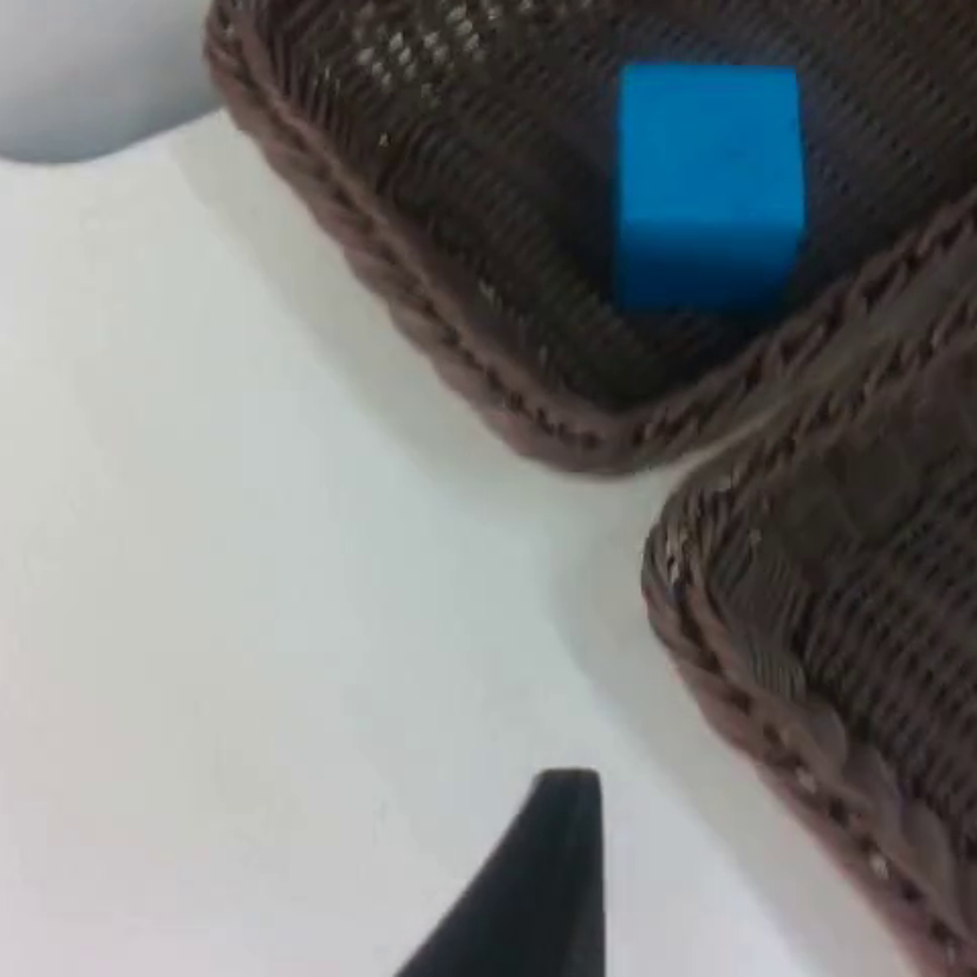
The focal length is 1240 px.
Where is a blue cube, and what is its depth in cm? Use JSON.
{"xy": [711, 161], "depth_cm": 33.5}
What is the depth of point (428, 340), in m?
0.312
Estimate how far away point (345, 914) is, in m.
0.328
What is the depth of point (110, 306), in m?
0.390
